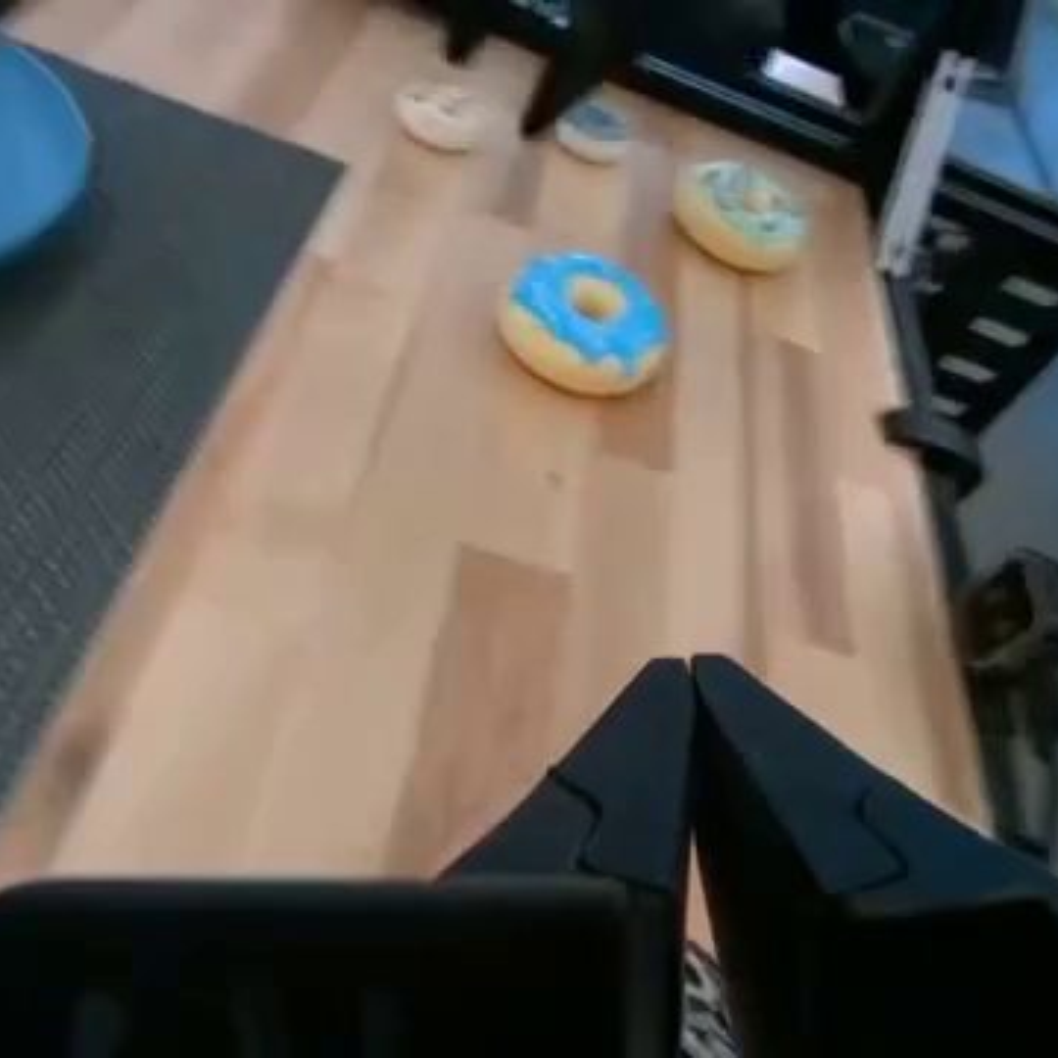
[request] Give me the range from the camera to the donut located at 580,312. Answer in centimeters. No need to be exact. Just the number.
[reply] 46
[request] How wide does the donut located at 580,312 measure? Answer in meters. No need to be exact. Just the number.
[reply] 0.08
